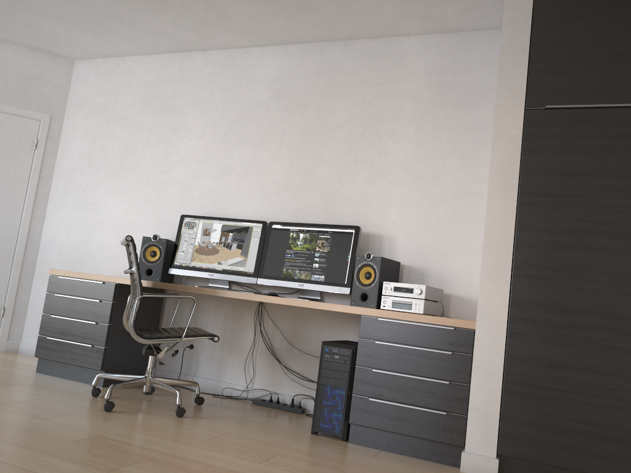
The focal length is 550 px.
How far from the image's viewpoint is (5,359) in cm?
430

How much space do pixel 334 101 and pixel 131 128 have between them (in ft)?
6.10

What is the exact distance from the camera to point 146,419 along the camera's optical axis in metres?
2.97

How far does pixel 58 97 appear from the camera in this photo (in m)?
5.02

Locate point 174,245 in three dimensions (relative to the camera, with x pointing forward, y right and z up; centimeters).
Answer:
(412, -106, -7)

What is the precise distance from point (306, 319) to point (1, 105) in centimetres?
337

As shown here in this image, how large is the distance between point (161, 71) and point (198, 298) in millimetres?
2003

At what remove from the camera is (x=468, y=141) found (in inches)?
142

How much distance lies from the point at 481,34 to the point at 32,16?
3436mm

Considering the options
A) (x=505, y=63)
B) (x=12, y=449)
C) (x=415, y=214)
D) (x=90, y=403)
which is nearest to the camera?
(x=12, y=449)

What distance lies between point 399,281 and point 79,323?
2.23 meters

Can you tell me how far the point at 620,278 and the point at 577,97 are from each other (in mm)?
955

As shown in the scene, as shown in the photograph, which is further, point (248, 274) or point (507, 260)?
point (248, 274)

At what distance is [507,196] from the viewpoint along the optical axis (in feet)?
9.44

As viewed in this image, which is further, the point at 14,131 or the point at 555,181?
the point at 14,131

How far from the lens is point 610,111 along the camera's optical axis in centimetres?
276

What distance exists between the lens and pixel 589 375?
2605 mm

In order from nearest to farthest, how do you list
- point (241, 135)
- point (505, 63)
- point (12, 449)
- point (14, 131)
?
point (12, 449) < point (505, 63) < point (241, 135) < point (14, 131)

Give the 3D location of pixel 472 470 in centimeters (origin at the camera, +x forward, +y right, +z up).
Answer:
(271, 78, -116)

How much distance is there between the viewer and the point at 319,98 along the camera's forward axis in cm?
407

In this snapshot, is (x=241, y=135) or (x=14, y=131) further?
(x=14, y=131)

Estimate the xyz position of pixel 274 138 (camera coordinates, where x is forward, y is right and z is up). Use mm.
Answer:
(4160, -312, 748)

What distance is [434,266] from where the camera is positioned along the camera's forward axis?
11.7 ft
